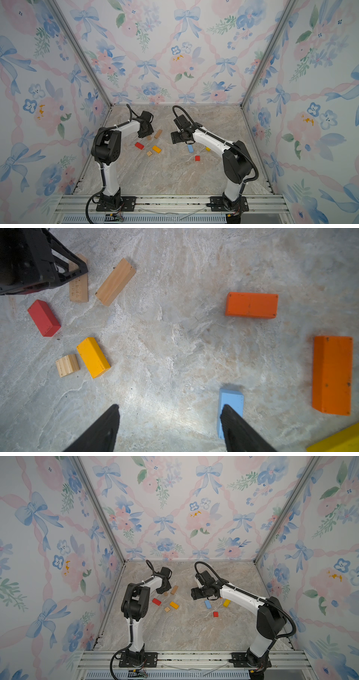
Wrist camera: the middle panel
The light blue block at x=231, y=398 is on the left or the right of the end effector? right
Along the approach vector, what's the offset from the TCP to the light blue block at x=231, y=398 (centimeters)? 6.1
